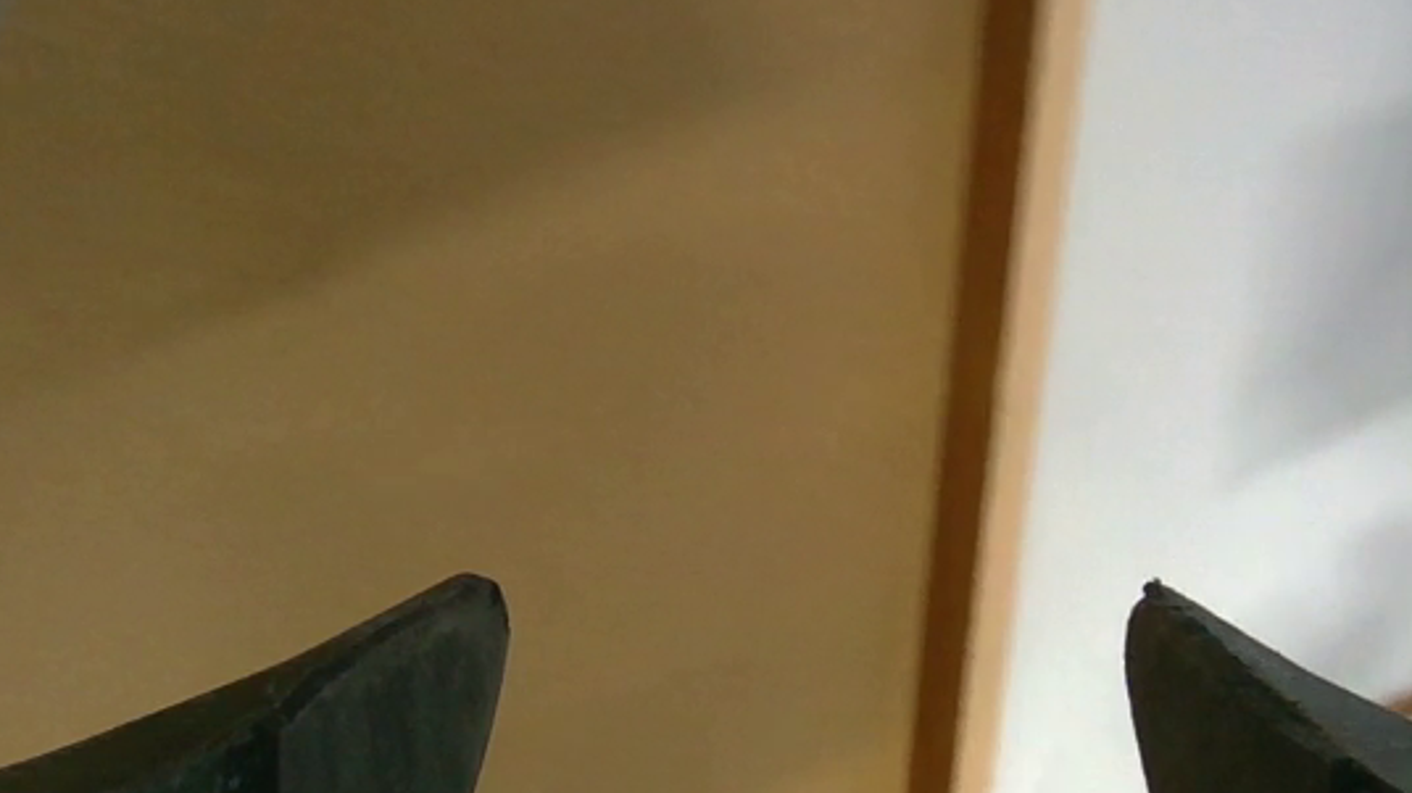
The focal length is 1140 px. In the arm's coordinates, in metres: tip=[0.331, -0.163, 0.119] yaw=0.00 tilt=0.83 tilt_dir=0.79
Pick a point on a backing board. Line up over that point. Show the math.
Backing board: pixel (483, 301)
Where the gripper would land: (509, 412)
Offset right in the picture ≈ -0.003 m
Offset up in the picture ≈ 0.024 m
Picture right, in the arm's axes = (cos(yaw), sin(yaw)) = (cos(0.00), sin(0.00)) = (1.000, 0.000)
Picture up, in the arm's axes = (-sin(yaw), cos(yaw)) = (0.000, 1.000)
Move = offset right * picture right + offset up * picture up = -0.003 * (1.000, 0.000) + 0.024 * (0.000, 1.000) = (-0.003, 0.024) m
Goal = tip + move = (0.331, -0.163) + (-0.003, 0.024) = (0.328, -0.139) m
Distance to move = sqrt((-0.003)^2 + 0.024^2) = 0.024 m
Lined up already (within 0.02 m)? 0.024 >= 0.02, so no
